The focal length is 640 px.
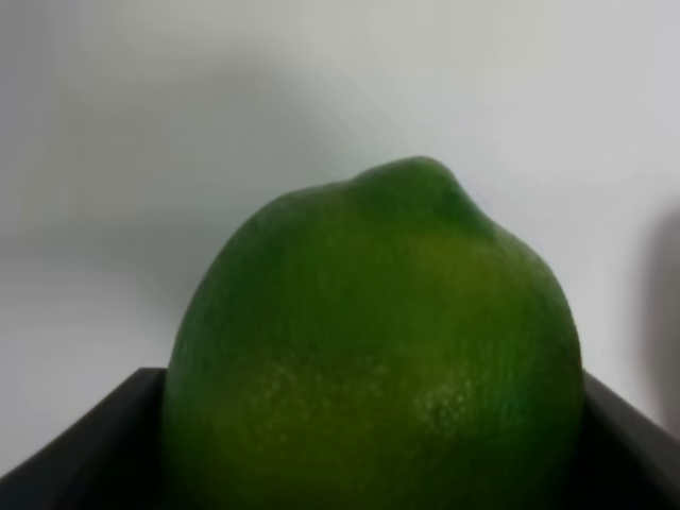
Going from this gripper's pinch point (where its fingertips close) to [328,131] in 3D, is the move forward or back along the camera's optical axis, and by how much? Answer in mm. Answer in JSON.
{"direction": "forward", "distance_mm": 67}

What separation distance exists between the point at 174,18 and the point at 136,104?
27mm

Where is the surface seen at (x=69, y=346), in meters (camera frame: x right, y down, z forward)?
(-0.085, 0.028, 0.204)

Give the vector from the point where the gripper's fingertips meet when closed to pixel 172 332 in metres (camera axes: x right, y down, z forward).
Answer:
(-0.056, -0.008, 0.080)

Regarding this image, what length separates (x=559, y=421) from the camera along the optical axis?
0.302ft

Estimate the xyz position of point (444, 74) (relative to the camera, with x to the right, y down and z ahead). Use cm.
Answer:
(3.0, -5.2, 18.1)

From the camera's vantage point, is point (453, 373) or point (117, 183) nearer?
point (453, 373)

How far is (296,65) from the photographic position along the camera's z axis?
184 millimetres

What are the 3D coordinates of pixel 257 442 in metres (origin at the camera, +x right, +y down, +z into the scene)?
(-0.010, 0.023, 0.082)

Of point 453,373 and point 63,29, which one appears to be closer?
point 453,373

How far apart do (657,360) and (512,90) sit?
3.54 inches

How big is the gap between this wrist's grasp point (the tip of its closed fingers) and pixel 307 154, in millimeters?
93

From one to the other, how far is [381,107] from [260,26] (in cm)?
4.1

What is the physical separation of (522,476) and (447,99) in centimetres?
12.2

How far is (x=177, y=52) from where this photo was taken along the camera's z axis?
0.186 meters

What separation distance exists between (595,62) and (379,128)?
0.061 metres

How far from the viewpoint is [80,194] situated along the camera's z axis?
195mm

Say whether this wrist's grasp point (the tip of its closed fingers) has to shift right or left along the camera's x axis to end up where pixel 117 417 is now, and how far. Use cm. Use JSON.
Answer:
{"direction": "left", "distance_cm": 3.7}

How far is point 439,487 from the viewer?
0.081 metres

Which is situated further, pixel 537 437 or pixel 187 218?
pixel 187 218

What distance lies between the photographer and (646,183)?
18.2 cm

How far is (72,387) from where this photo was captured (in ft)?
0.676

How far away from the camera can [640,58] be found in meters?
0.177

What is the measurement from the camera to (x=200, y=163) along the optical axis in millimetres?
191

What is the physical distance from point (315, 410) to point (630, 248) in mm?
138
